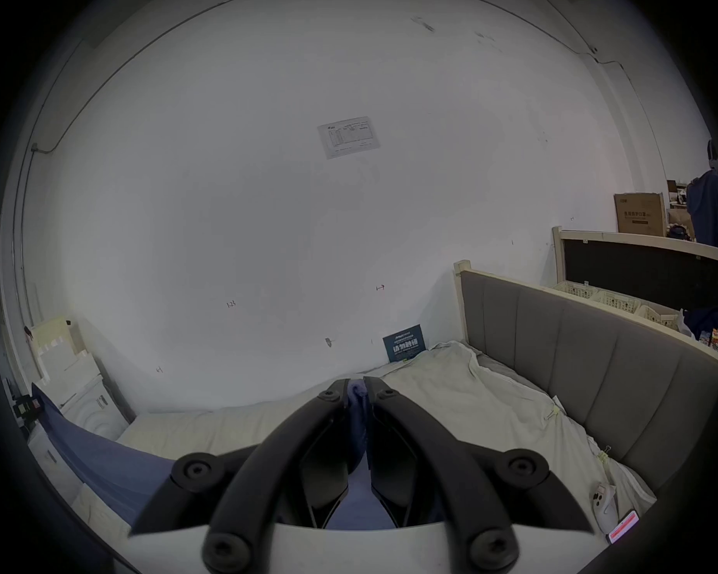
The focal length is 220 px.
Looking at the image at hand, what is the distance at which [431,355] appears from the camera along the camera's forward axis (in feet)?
2.82

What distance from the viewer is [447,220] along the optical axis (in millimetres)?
877

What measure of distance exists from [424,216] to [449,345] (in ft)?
1.83

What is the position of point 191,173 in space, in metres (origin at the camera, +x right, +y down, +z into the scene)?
(-0.724, -0.486, 0.685)

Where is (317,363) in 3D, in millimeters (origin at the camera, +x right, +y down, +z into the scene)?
(-178, 331, 907)

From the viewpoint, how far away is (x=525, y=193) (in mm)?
909

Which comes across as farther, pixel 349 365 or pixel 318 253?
pixel 349 365

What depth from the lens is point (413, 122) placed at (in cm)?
77.6

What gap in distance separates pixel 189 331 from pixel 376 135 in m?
1.19

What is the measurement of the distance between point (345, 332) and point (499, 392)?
0.62m

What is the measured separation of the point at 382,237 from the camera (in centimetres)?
85.4

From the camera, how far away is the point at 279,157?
739 millimetres

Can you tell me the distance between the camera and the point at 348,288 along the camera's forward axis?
2.859 ft

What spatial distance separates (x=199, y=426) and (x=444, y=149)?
169.1 centimetres

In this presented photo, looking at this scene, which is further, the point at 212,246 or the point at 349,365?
the point at 349,365

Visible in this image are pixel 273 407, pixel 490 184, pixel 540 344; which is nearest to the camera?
pixel 540 344

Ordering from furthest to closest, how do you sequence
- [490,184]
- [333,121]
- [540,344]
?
[490,184]
[333,121]
[540,344]

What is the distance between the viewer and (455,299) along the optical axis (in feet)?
3.10

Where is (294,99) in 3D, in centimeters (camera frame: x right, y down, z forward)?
(-27.6, -80.0, 68.9)

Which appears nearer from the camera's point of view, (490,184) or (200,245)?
(200,245)

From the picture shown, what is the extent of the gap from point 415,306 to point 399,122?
0.82 meters

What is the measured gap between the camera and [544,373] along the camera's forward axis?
0.42 m

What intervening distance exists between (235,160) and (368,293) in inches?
31.01
